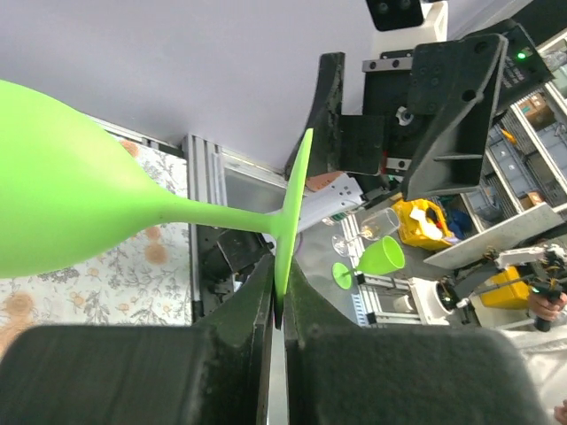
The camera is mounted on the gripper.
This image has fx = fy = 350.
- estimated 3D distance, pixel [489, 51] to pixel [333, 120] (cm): 11.8
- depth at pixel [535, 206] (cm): 308.8
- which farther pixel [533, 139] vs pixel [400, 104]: pixel [533, 139]
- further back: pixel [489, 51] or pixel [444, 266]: pixel [444, 266]
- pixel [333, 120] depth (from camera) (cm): 28.9
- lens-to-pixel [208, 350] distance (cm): 3.7
